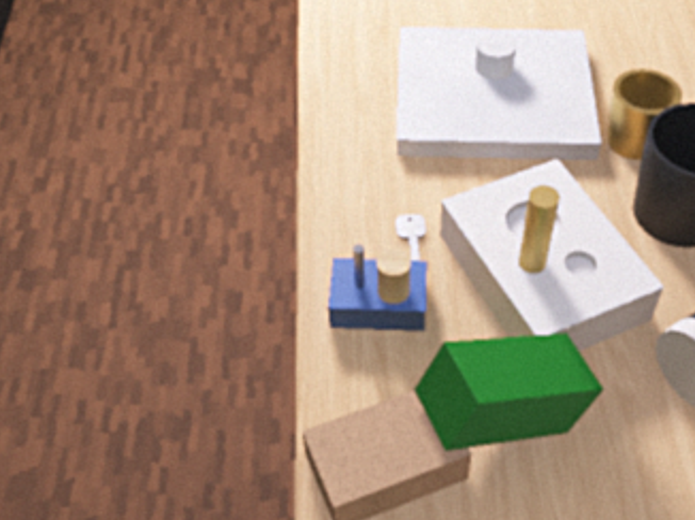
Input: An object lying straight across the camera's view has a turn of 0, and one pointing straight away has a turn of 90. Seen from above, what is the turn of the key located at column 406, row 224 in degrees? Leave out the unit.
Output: 87
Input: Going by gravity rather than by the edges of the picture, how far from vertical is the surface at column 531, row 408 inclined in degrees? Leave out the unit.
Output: 1
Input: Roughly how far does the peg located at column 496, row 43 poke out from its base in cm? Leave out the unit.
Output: 2.5
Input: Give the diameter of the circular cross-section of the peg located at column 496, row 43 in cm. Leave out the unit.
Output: 3.4
